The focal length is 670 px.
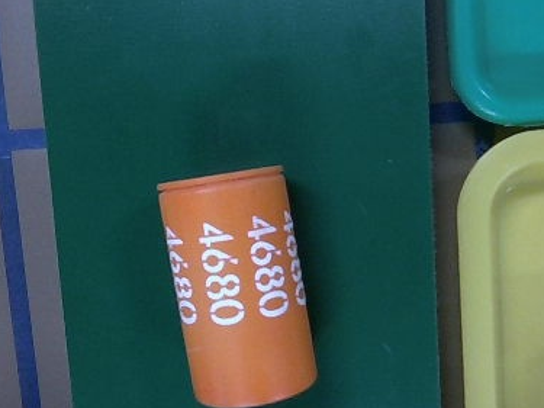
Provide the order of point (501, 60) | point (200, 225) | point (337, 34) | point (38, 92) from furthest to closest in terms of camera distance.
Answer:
1. point (38, 92)
2. point (501, 60)
3. point (337, 34)
4. point (200, 225)

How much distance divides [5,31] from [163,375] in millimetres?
189

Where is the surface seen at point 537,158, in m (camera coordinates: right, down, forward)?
(0.114, -0.019, 0.288)

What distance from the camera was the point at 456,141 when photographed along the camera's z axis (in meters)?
0.320

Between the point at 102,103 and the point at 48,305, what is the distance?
0.134 meters

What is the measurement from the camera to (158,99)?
26.2 cm

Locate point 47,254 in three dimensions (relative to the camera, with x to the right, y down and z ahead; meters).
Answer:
(-0.114, 0.026, 0.347)

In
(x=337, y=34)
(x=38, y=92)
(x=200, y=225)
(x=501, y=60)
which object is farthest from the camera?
(x=38, y=92)

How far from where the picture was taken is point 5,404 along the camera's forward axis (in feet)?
1.166

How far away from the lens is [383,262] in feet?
0.845

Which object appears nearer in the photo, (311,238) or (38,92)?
(311,238)

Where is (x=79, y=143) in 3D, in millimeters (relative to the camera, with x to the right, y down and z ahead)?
(-74, -23, 265)

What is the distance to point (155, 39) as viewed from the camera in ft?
0.854

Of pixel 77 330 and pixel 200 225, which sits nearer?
pixel 200 225

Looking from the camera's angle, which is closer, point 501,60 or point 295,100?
point 295,100

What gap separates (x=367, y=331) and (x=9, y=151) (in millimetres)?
203

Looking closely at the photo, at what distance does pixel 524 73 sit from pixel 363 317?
141 millimetres

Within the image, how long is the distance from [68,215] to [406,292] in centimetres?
13.5

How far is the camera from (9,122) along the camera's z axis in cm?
34.3

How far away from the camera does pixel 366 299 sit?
0.851 feet

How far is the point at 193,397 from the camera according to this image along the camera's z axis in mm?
269

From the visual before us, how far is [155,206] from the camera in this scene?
0.265 m

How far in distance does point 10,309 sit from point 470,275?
0.755ft
